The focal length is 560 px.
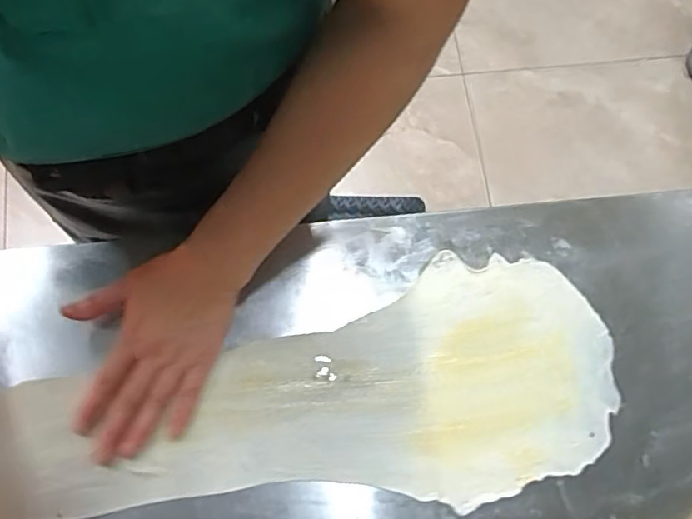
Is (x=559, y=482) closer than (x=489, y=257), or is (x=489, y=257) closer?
(x=559, y=482)

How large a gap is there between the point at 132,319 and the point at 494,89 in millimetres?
1475

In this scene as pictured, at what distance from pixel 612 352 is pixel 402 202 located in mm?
989

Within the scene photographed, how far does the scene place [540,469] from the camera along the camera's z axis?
1.479ft

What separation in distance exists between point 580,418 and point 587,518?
75mm

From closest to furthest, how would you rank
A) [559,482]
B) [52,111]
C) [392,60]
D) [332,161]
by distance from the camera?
[52,111] → [392,60] → [332,161] → [559,482]

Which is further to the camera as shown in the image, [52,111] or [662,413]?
[662,413]

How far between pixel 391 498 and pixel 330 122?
284 mm

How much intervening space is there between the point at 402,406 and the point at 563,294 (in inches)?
6.62

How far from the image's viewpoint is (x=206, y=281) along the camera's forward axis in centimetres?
39.6

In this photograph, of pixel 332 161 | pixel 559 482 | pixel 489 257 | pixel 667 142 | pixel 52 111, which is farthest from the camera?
pixel 667 142

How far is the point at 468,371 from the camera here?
46.6cm

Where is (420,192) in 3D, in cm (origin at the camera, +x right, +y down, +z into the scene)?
(17.8, -16.5, 146.0)

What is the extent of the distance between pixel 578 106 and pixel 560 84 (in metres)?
0.09

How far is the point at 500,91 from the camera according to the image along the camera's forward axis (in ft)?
5.47

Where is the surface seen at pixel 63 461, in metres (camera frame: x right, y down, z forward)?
(-0.222, 0.158, 0.406)

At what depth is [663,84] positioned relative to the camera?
1674 mm

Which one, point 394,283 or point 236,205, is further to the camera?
point 394,283

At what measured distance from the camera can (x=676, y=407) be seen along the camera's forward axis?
1.592ft

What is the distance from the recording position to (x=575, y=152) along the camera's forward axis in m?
1.53

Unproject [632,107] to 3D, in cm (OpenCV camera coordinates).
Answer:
(75.1, -40.0, 162.9)

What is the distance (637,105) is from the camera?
163.6 centimetres

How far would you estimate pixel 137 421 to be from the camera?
0.41 metres
